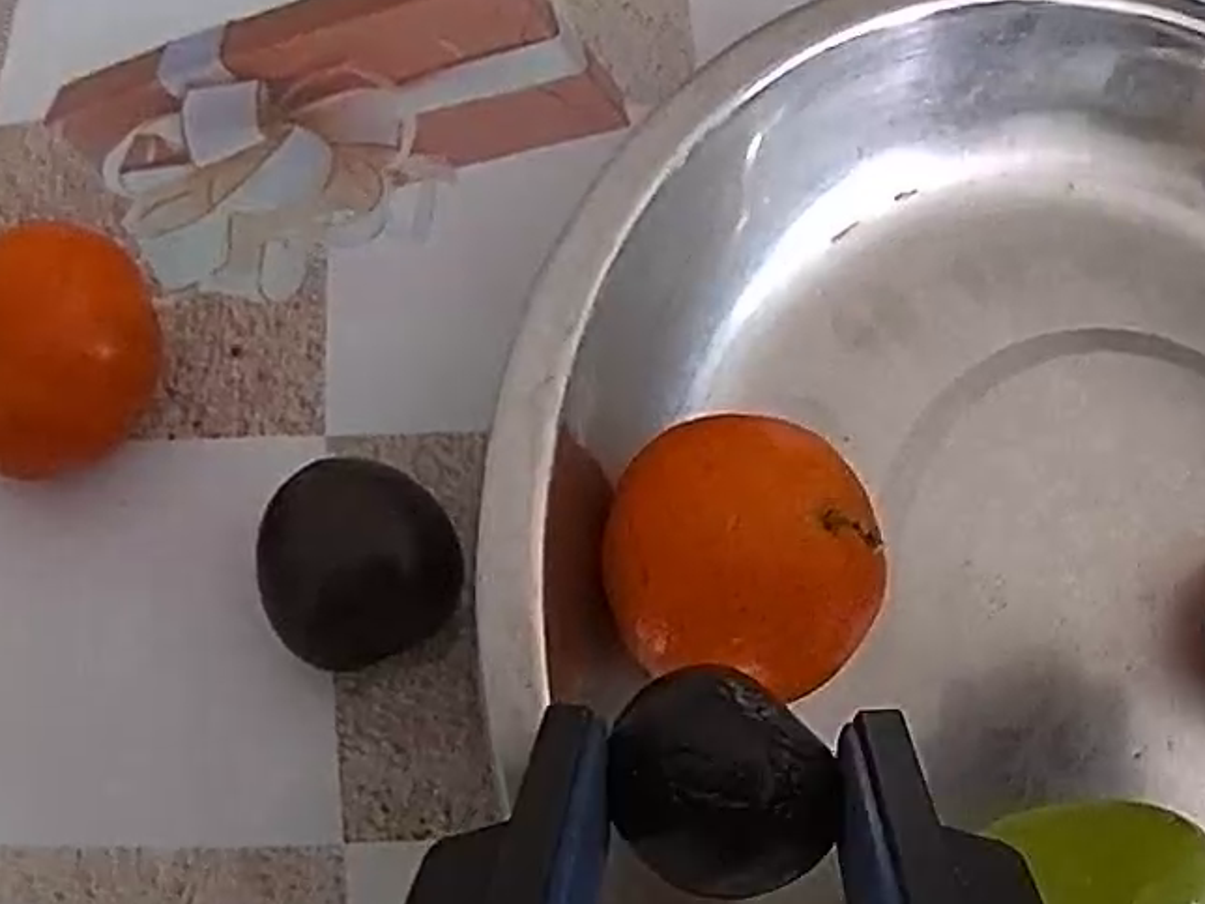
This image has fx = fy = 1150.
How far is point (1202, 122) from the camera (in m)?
0.214
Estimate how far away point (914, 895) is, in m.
0.092
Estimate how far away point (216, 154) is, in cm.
18.1
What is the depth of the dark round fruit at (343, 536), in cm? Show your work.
Actual span: about 2.8 cm
Edge pixels: (311, 462), (395, 652)
Span in the image = sqrt((395 - 311)^2 + (652 - 462)^2) = 208 px
Depth = focal length * actual span / span in the image = 1150 * 2.8 / 208 = 15.5 cm
